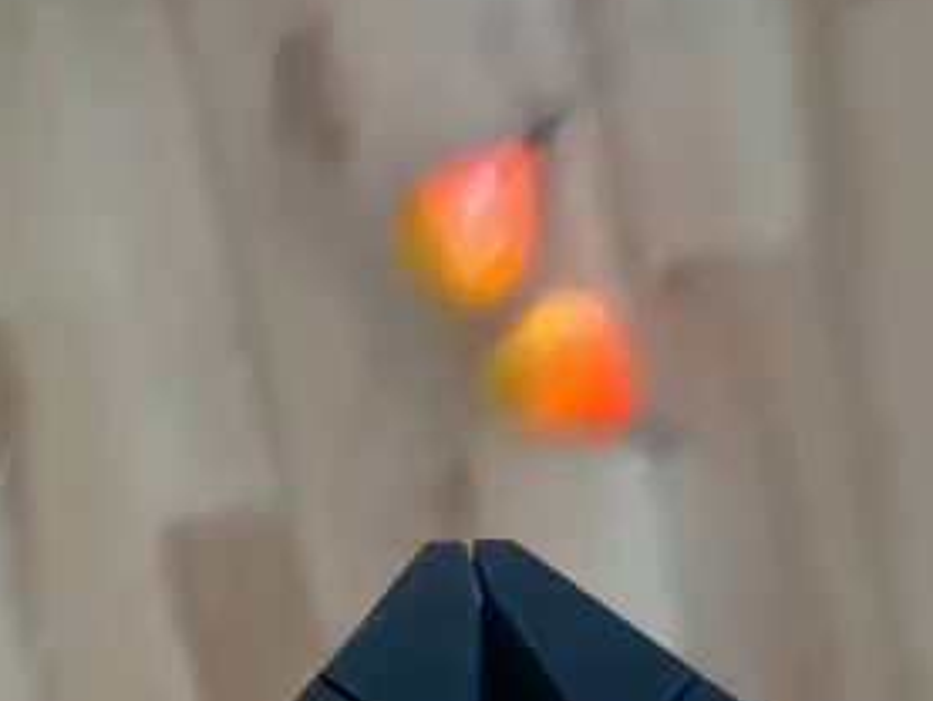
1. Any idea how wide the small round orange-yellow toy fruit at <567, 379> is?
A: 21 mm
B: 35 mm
B: 35 mm
